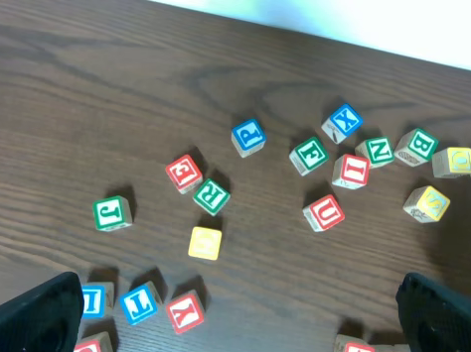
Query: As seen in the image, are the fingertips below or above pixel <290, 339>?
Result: above
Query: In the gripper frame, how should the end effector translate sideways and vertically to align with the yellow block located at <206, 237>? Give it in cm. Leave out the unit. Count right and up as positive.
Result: -3, -13
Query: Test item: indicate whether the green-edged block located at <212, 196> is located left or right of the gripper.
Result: left
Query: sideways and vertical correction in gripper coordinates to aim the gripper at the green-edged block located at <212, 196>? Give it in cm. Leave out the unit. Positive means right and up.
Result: -3, -10
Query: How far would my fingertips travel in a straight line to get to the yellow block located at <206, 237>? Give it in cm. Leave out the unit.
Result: 24
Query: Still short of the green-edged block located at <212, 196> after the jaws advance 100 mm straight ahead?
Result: yes
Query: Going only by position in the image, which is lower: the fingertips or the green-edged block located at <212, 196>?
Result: the fingertips
